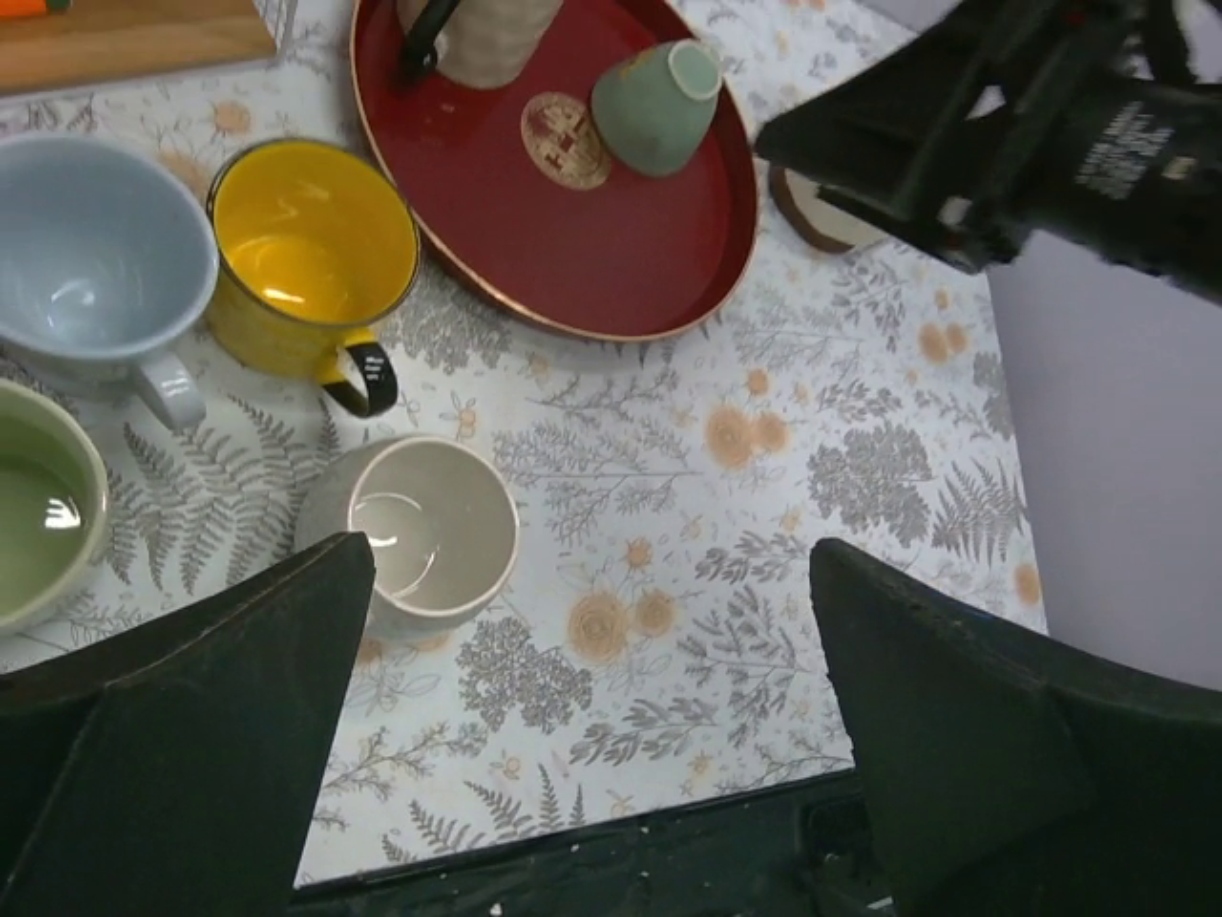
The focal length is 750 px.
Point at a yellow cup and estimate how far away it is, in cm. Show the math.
Position in the image: (316, 234)
Edges: (289, 375), (327, 143)
Span in pixels = sqrt((327 - 289)^2 + (375 - 143)^2) = 235 px
Real span: about 10.8 cm
Distance from the camera = focal length * real span / span in pixels = 750 * 10.8 / 235 = 34.5 cm
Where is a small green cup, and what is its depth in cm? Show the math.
Position in the image: (652, 104)
Edges: (603, 140), (722, 80)
Span in pixels = sqrt((722 - 603)^2 + (140 - 80)^2) = 133 px
Real span: about 8.9 cm
Distance from the camera = focal length * real span / span in pixels = 750 * 8.9 / 133 = 50.2 cm
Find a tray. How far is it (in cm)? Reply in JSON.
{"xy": [604, 253], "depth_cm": 50.2}
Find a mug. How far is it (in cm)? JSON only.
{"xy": [107, 253], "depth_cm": 30.9}
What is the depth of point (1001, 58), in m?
0.25
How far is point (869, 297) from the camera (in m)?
0.65
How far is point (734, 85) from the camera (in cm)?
61.7
